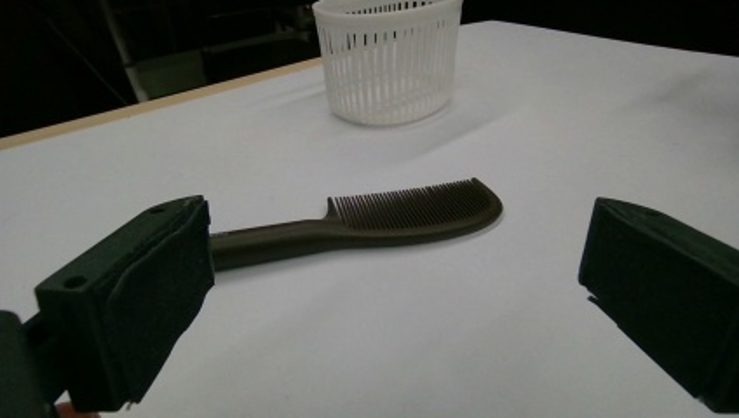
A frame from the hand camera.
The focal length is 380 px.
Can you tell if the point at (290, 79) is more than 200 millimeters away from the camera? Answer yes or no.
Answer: Yes.
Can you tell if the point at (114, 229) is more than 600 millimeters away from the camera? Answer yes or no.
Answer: No.
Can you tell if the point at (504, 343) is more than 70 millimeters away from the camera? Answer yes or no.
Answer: Yes.
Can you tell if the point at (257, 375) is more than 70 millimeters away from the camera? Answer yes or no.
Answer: Yes.
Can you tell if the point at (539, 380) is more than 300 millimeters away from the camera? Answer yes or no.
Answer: No.
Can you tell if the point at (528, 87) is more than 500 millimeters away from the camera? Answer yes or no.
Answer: No.
